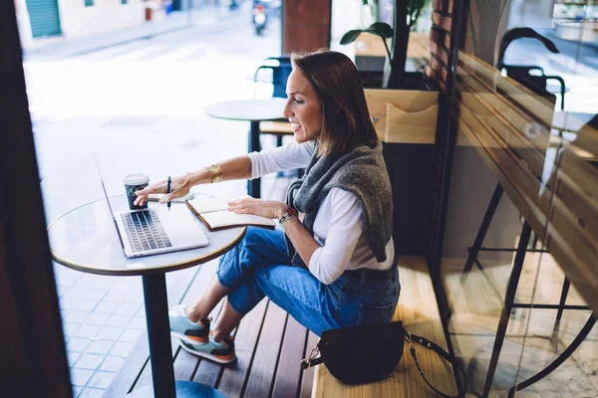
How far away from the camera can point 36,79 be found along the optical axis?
867cm

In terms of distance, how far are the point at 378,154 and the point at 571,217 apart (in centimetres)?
73

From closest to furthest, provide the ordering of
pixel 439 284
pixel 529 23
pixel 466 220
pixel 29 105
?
pixel 29 105, pixel 529 23, pixel 466 220, pixel 439 284

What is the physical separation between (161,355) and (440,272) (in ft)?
4.65

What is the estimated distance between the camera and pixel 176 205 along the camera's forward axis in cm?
190

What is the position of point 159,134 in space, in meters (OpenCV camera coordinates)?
(-1.56, -0.72, 6.02)

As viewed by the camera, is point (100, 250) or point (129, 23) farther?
point (129, 23)

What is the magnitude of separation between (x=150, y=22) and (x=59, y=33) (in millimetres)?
5890

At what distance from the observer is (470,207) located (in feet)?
7.12

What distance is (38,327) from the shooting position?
0.38 metres

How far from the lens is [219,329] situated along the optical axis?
2.23 m

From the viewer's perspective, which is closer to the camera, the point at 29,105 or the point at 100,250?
the point at 29,105

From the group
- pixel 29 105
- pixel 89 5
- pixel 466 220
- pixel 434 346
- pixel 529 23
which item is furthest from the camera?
pixel 89 5

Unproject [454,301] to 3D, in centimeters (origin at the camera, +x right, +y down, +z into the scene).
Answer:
(66, 44, 227)

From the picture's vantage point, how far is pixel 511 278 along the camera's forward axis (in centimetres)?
157

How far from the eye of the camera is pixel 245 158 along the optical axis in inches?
85.8

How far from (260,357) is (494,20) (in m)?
1.64

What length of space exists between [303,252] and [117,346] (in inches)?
50.1

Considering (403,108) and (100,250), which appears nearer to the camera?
(100,250)

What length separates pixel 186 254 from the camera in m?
1.56

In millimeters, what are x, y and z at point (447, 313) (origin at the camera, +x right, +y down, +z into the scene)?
(655, 510, 2377)

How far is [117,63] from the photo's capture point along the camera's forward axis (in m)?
10.7

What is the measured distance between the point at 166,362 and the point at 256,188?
157cm
